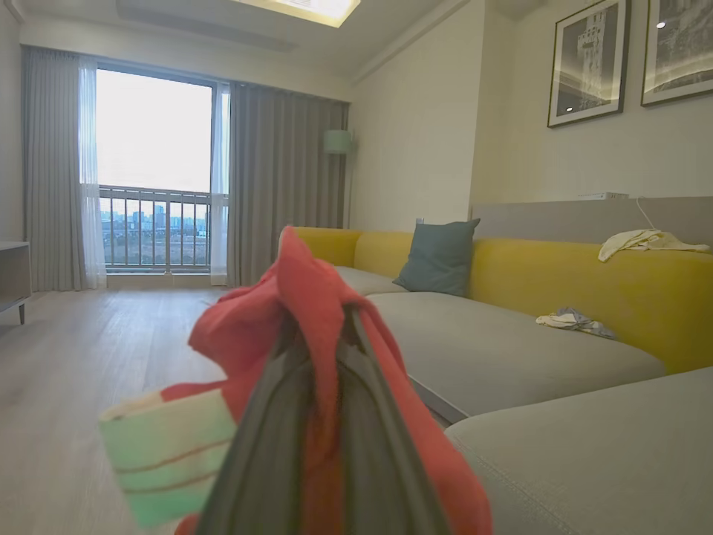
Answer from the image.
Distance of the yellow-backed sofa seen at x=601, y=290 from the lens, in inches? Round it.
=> 54 in
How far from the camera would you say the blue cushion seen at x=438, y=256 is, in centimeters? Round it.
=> 204 cm
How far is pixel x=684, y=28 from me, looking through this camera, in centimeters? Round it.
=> 160 cm
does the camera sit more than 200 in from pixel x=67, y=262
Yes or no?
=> no
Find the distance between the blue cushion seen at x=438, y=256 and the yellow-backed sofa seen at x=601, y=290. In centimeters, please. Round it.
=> 81 cm
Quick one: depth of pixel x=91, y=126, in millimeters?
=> 2864 mm
